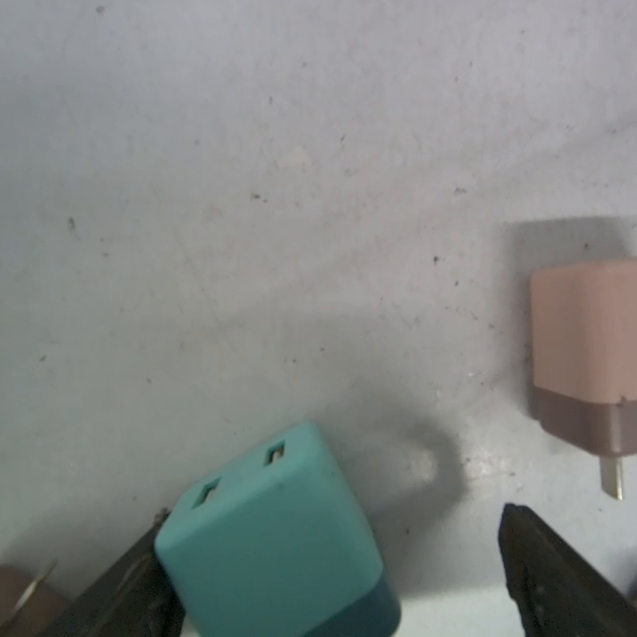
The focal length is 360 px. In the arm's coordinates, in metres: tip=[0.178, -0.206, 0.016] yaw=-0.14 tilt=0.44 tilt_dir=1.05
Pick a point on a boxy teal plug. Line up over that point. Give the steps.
Boxy teal plug: at (274, 545)
Going straight down, the gripper lands at: (335, 521)
Gap right in the picture ≈ -0.017 m
Gap up in the picture ≈ 0.010 m, after correcting for the viewing angle (in raw pixels, the point is below the landing spot)
Picture right, in the arm's axes = (cos(yaw), sin(yaw)) = (cos(-0.14), sin(-0.14)) = (0.990, -0.140)
Picture up, in the arm's axes = (-sin(yaw), cos(yaw)) = (0.140, 0.990)
Move = gap right × picture right + gap up × picture up = -0.017 × (0.990, -0.140) + 0.010 × (0.140, 0.990) = (-0.015, 0.012) m
New position = tip + move = (0.178, -0.206) + (-0.015, 0.012) = (0.163, -0.194) m
Length of the move = √((-0.015)² + 0.012²) = 0.019 m
Lined up to begin with (within 0.02 m)? 0.019 < 0.02, so yes
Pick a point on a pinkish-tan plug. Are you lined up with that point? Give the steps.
Pinkish-tan plug: at (627, 341)
Going straight down, the gripper lands at: (335, 521)
Gap right in the picture ≈ 0.065 m
Gap up in the picture ≈ 0.047 m
Picture right, in the arm's axes = (cos(yaw), sin(yaw)) = (cos(-0.14), sin(-0.14)) = (0.990, -0.140)
Picture up, in the arm's axes = (-sin(yaw), cos(yaw)) = (0.140, 0.990)
Move = gap right × picture right + gap up × picture up = 0.065 × (0.990, -0.140) + 0.047 × (0.140, 0.990) = (0.071, 0.037) m
New position = tip + move = (0.178, -0.206) + (0.071, 0.037) = (0.249, -0.169) m
Length of the move = √(0.071² + 0.037²) = 0.080 m
Lined up (within 0.02 m)? 0.080 ≥ 0.02, so no
